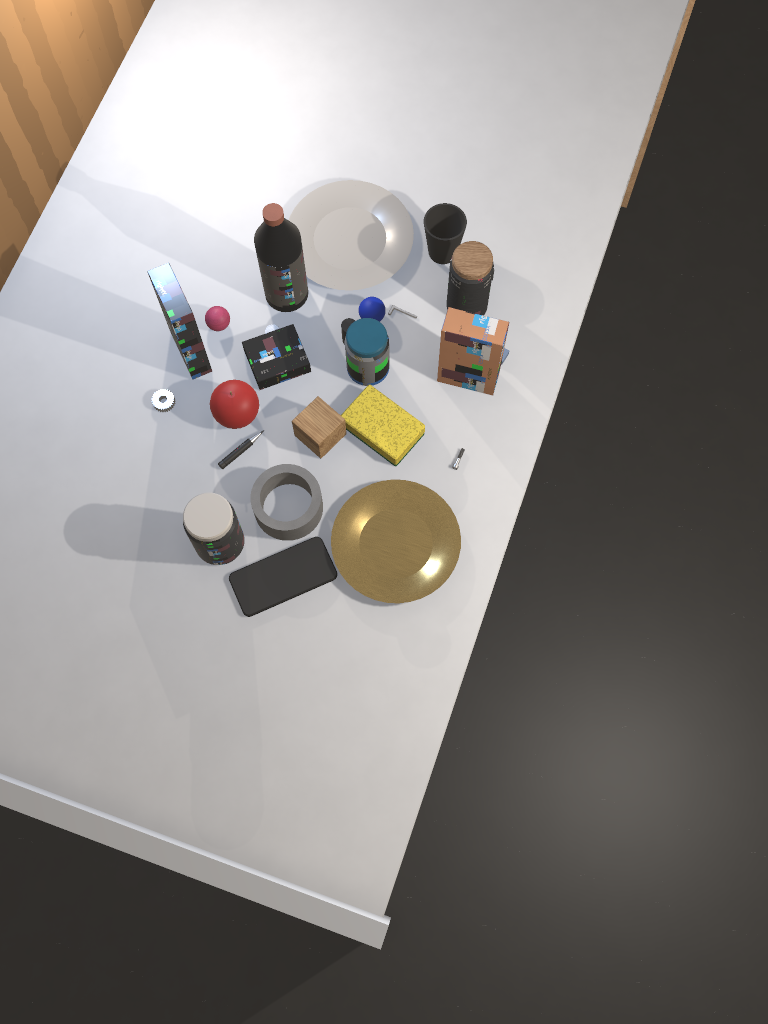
range to the sponge near (383, 425): 1.71 m
the cup near (444, 227) observed depth: 1.82 m
less depth (the jar near (213, 528) vs the spot at pixel (414, 908)): The jar near (213, 528)
estimated depth of the ball near (372, 308): 1.76 m
camera-nearest of the spot at pixel (408, 246) and the spot at pixel (690, 202): The spot at pixel (408, 246)
greater camera distance (the spot at pixel (662, 432), the spot at pixel (153, 673)): The spot at pixel (662, 432)
the spot at pixel (303, 270) observed depth: 1.73 m
sensor-to-spot at pixel (502, 735) distance: 2.29 m
